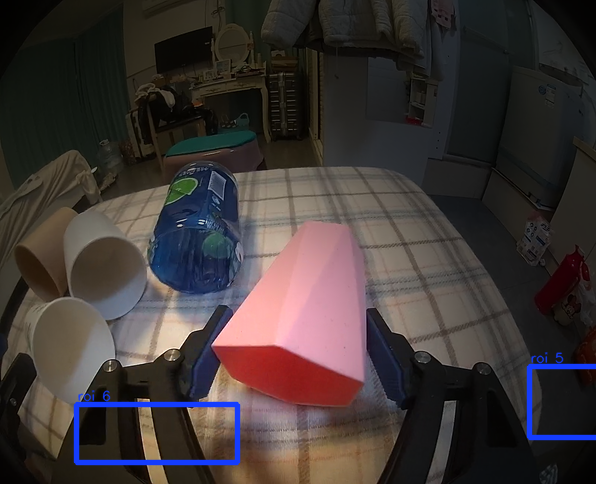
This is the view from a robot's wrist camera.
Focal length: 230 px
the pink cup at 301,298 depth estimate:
8.6 cm
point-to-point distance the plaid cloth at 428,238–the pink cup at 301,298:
17.3 cm
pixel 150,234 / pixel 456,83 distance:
149.6 cm
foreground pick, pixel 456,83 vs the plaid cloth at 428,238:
the plaid cloth at 428,238
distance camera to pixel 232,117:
202.9 cm
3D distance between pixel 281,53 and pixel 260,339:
259.7 cm
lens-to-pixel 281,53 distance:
168.9 cm
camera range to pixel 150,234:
22.4 cm
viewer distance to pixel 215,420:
9.6 cm
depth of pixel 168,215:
13.3 cm
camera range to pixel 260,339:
7.1 cm
